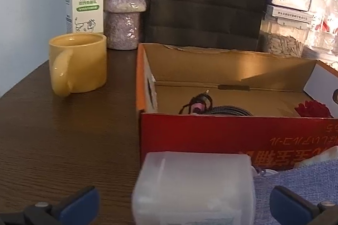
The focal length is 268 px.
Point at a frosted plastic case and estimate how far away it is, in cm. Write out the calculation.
Location: (194, 198)
Edge pixels: (133, 192), (255, 196)
Span in pixels = sqrt((255 - 133)**2 + (196 - 192)**2) = 122 px
Actual span ~ 8.4 cm
Depth = focal length * actual span / span in pixels = 268 * 8.4 / 122 = 18.5 cm
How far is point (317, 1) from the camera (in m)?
0.613
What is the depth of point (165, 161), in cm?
20.2
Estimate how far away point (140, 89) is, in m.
0.250
